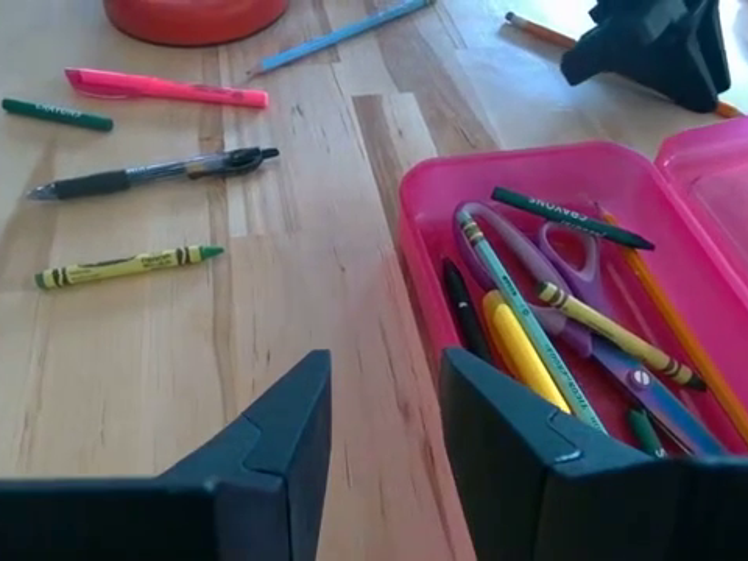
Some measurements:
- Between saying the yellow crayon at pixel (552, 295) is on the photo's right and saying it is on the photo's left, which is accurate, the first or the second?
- The first
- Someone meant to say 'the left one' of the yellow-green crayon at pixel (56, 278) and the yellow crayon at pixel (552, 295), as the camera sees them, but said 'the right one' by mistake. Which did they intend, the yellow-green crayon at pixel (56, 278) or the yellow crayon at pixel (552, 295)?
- The yellow-green crayon
